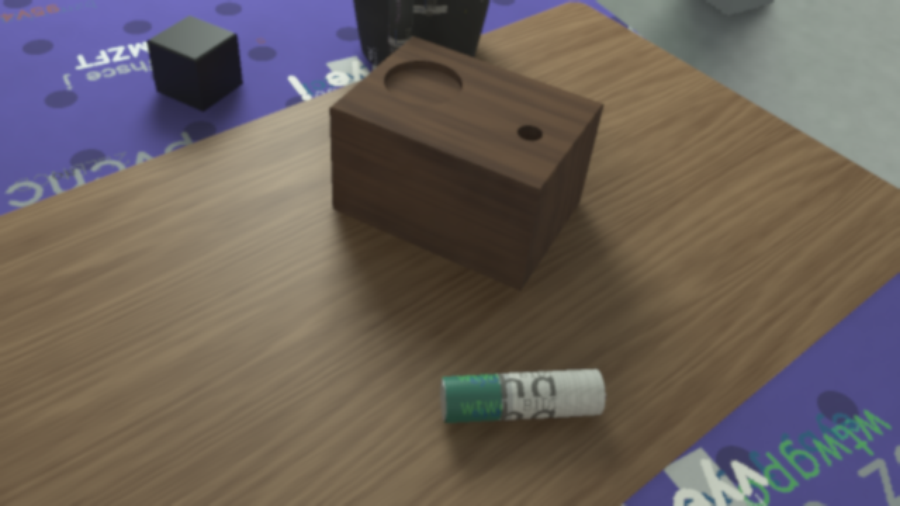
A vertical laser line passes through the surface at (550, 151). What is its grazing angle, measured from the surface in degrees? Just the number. 90
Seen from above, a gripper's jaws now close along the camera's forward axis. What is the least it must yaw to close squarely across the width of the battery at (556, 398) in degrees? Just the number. 7
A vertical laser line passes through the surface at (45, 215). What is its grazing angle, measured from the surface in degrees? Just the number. 90
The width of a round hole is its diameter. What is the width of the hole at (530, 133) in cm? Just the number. 0.9
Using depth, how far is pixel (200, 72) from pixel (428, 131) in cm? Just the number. 12.2
